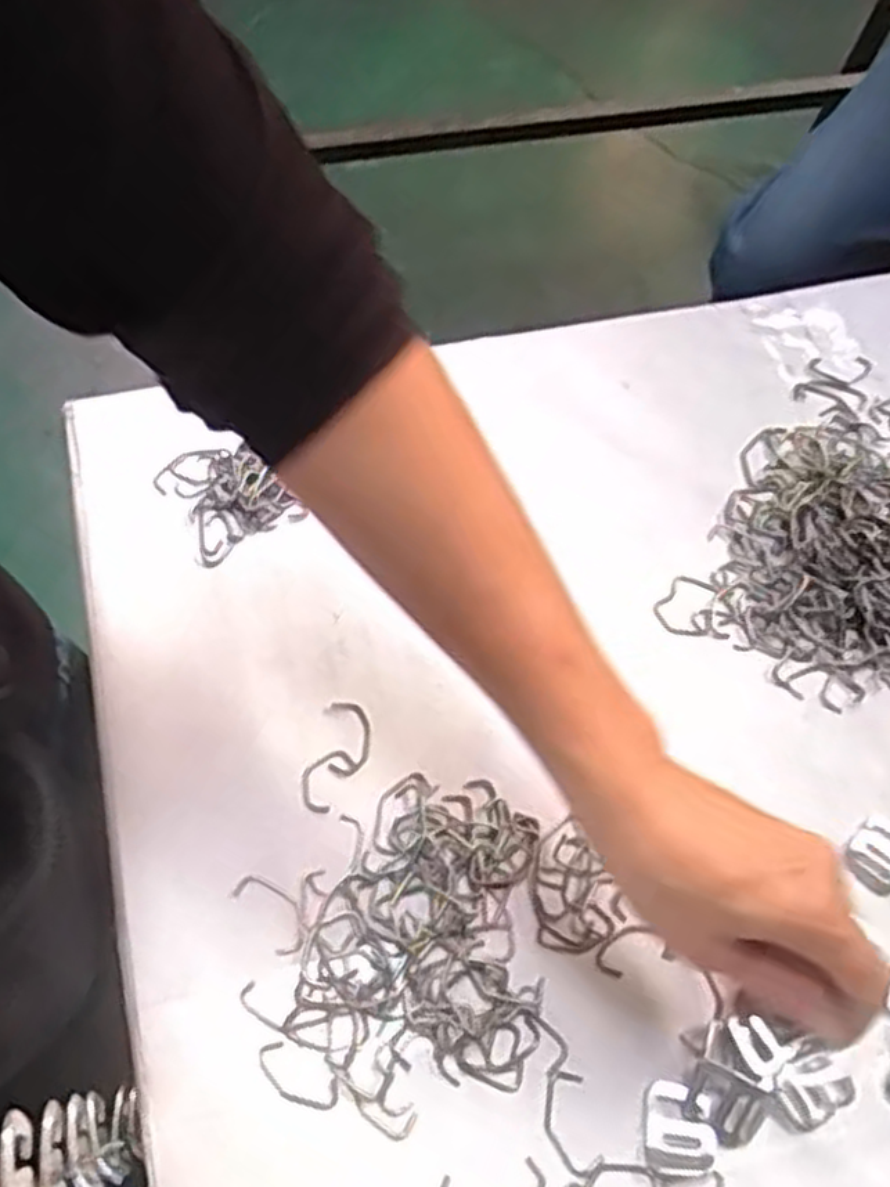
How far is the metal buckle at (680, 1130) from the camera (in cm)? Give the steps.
Opposite edges: (680, 1082), (680, 1178)
Real span: about 3.9 cm
Span in pixels = 1178 - 1082 = 96 px
Focal length: about 970 px
Depth = focal length * real span / span in pixels = 970 * 3.9 / 96 = 39.4 cm
